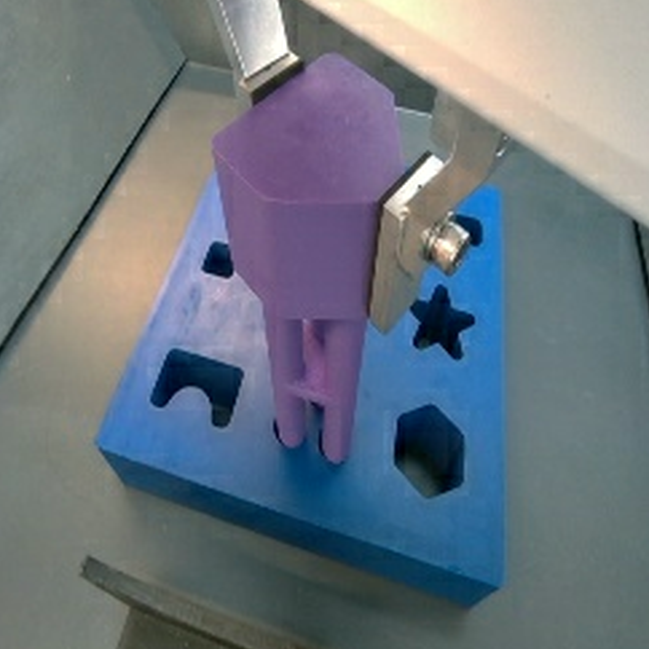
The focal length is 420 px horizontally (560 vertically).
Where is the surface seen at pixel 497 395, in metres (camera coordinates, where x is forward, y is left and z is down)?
(0.256, -0.105, 0.032)

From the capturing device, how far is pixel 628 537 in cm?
27.1

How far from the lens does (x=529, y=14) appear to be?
66 millimetres

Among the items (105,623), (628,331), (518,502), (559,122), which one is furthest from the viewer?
(628,331)

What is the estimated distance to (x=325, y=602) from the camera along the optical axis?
0.25 m

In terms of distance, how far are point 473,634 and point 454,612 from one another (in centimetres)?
1.3

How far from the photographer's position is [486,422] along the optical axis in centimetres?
24.8

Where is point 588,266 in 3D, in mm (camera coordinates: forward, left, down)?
(371, -231, -38)

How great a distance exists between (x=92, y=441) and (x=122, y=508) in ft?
0.15

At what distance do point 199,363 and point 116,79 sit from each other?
29.0cm

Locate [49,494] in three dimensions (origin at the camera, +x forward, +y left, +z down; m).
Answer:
(0.266, 0.180, 0.084)

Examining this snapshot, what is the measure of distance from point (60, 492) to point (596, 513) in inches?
13.86

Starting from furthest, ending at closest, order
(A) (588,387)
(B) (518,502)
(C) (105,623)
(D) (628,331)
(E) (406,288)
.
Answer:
1. (D) (628,331)
2. (A) (588,387)
3. (B) (518,502)
4. (C) (105,623)
5. (E) (406,288)

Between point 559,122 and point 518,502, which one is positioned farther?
point 518,502

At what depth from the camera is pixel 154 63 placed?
17.86 inches

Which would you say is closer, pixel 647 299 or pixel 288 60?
pixel 288 60

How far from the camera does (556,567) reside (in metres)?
0.26

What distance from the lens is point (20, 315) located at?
0.32 meters

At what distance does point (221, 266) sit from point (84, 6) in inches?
10.98

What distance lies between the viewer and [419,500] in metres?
0.23

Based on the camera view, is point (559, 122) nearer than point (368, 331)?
Yes

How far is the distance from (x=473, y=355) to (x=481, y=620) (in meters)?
0.12

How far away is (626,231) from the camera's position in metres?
0.39
